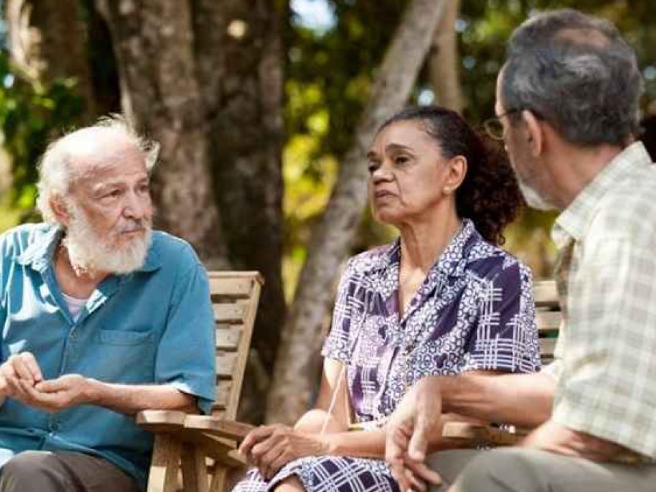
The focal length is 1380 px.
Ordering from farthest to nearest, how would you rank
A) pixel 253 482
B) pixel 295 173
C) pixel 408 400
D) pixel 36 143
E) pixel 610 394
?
pixel 295 173
pixel 36 143
pixel 253 482
pixel 408 400
pixel 610 394

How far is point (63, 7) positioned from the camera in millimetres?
7581

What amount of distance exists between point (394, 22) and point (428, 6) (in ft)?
11.1

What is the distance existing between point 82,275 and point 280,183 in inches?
127

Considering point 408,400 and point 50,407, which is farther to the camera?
point 50,407

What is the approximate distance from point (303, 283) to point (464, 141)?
2.81 meters

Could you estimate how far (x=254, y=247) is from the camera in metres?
7.16

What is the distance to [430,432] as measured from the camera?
9.71 feet

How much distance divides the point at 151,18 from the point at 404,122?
106 inches

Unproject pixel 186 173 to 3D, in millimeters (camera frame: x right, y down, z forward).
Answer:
(-661, -339, 6443)

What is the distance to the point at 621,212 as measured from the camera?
2.62 metres

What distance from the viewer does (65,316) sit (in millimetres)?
4045

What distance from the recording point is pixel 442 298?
12.5 ft

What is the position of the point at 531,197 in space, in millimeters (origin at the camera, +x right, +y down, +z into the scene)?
(427, -103, 2895)

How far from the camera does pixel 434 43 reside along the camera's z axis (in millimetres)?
7711

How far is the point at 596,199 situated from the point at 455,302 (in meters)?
1.09

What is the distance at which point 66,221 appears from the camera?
13.7 feet

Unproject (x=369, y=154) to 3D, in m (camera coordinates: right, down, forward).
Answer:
(0.12, -0.27, 4.06)

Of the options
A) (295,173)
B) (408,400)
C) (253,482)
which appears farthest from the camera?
(295,173)

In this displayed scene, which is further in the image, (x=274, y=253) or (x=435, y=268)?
(x=274, y=253)

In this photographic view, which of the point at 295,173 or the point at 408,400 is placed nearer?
the point at 408,400

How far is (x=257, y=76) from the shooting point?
7335 mm

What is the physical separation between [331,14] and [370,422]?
6.86 m
